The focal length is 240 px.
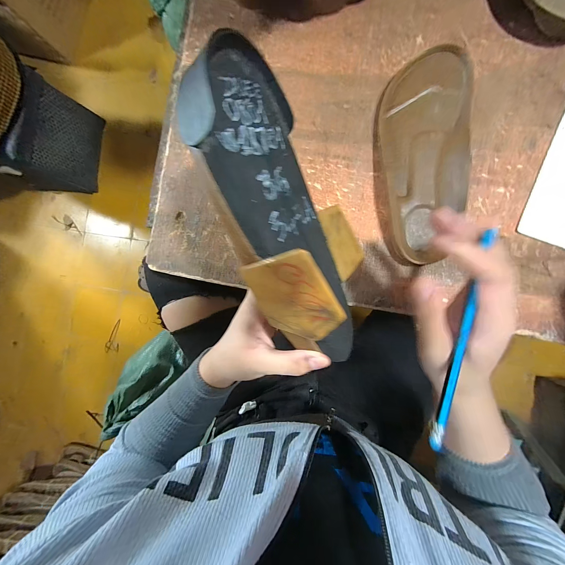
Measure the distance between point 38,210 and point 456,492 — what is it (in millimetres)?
1489

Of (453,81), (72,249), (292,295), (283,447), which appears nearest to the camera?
(292,295)

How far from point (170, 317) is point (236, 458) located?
0.934ft

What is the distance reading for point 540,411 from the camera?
2.467 ft

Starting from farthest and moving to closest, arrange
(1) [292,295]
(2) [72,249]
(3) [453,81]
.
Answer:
(2) [72,249], (3) [453,81], (1) [292,295]

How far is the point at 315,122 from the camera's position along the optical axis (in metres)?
0.302

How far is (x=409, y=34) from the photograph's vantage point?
0.288 meters

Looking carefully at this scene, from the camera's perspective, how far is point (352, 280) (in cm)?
29.9

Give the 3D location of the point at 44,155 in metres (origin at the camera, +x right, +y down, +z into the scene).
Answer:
(-0.769, -0.410, 0.788)

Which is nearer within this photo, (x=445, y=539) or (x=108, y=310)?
(x=445, y=539)

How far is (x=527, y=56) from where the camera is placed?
0.272 metres

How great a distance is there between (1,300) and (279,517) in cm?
142.8

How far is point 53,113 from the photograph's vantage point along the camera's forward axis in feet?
2.579

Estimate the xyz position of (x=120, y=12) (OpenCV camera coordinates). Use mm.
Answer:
(-685, -1143, 1032)

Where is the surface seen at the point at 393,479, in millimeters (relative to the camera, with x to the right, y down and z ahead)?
(91, 161, 199)

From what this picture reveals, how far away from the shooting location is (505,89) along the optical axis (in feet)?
0.910

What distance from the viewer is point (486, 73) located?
27.8cm

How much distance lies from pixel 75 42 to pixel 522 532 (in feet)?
5.703

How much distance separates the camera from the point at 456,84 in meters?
0.270

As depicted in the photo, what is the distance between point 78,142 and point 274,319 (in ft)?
3.723

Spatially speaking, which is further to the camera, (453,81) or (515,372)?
(515,372)

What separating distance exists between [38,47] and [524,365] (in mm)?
2012
